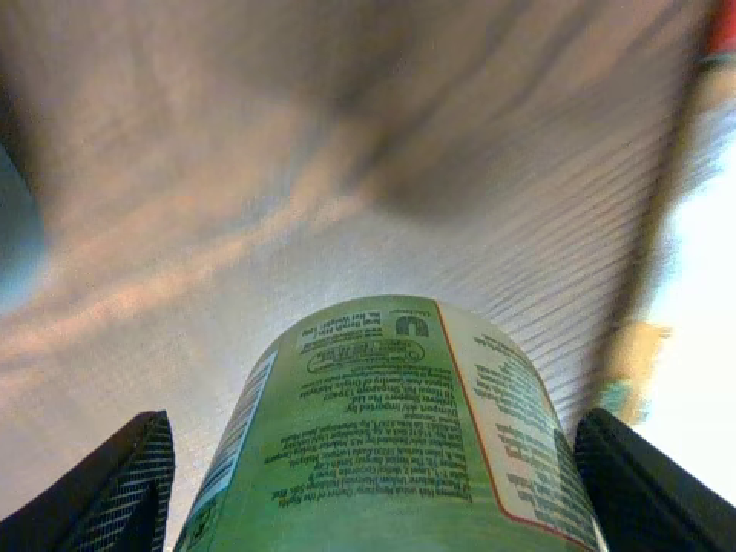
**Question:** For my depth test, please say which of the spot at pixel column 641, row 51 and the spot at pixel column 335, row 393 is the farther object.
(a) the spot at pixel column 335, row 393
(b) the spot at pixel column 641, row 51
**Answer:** b

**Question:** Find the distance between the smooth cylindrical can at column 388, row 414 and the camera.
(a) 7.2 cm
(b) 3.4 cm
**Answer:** a

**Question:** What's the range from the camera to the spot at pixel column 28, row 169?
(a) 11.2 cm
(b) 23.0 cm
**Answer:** b

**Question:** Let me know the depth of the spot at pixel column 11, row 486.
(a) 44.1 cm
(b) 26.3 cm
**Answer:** b

